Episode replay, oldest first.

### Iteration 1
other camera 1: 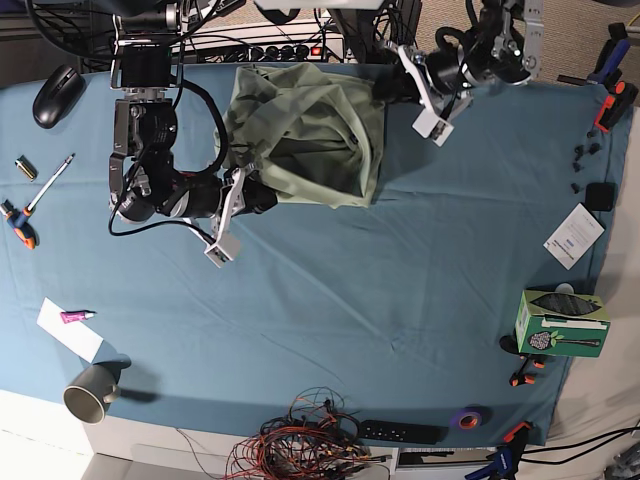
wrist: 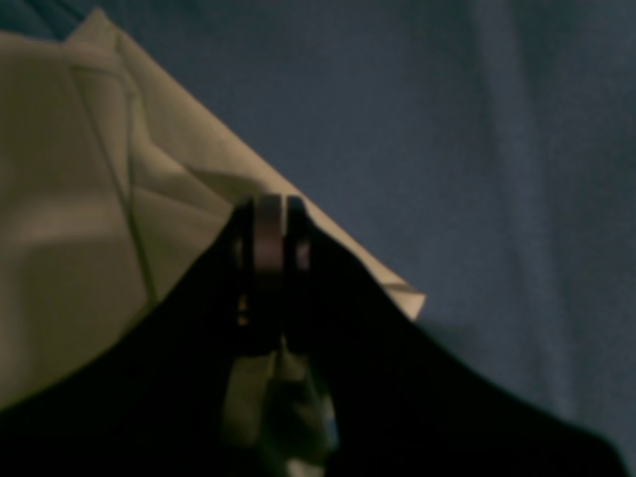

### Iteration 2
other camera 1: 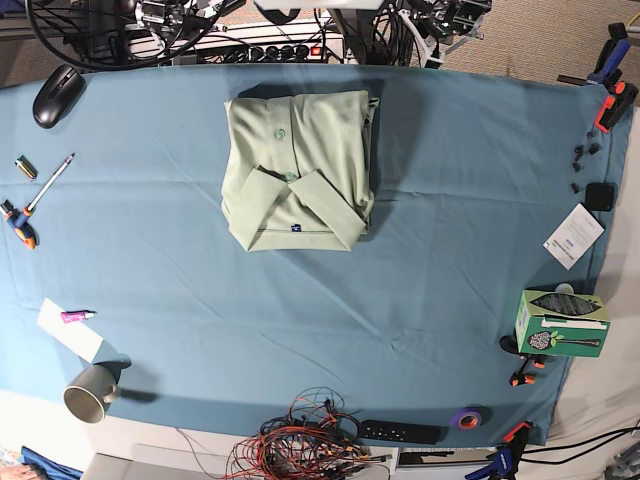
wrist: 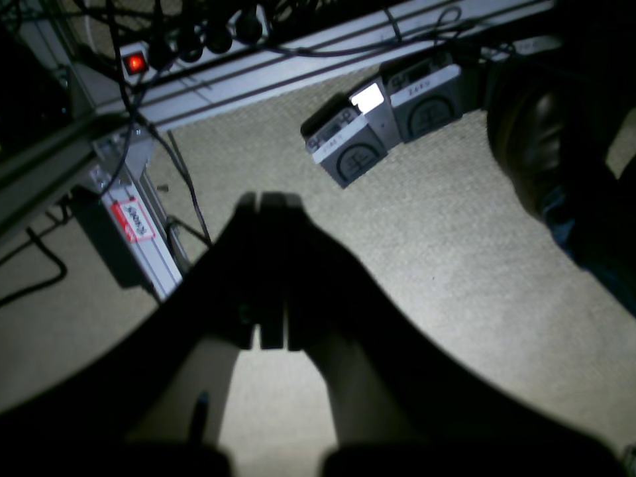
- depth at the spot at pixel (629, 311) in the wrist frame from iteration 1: 10.4cm
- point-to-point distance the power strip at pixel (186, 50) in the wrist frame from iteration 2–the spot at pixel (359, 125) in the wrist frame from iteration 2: 27.1cm
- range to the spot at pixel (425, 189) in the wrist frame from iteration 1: 11.9cm
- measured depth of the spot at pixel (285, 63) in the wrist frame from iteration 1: 13.4cm
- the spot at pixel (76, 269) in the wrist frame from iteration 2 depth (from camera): 69.7cm
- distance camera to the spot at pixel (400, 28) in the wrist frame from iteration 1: 12.1cm
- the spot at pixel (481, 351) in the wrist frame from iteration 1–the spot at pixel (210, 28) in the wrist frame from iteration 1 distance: 15.5cm
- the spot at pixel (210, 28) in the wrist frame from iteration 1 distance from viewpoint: 14.4cm
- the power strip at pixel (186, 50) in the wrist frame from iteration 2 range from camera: 48.0cm
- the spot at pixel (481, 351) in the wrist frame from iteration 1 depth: 11.5cm
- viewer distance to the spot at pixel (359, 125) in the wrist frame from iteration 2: 56.9cm
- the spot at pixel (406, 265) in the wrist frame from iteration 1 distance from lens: 12.2cm
